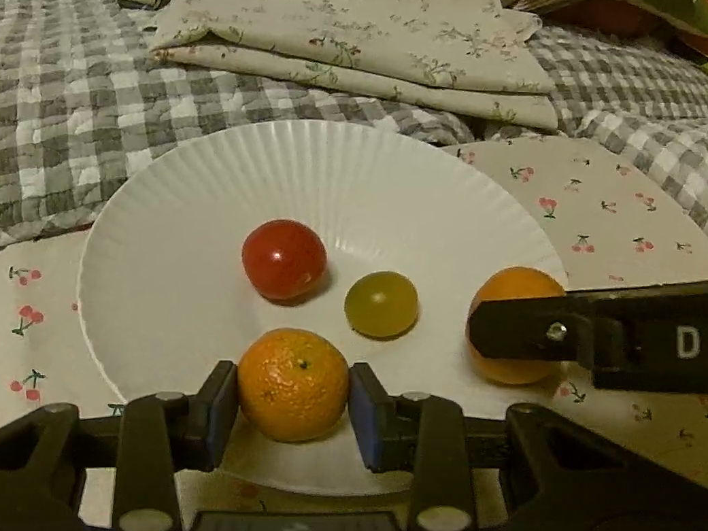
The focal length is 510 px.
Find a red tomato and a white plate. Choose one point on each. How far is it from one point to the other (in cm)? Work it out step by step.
Red tomato: at (283, 255), depth ≈ 21.7 cm
White plate: at (166, 296), depth ≈ 20.7 cm
Difference in the image plane ≈ 5.2 cm
Depth difference = 21.7 − 20.7 = 1.0 cm
Total distance = √(difference in the image plane² + depth difference²) = √(5.2² + 1.0²) = 5.3 cm
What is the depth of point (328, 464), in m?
0.15
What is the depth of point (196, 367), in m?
0.18
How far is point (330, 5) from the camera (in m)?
0.41
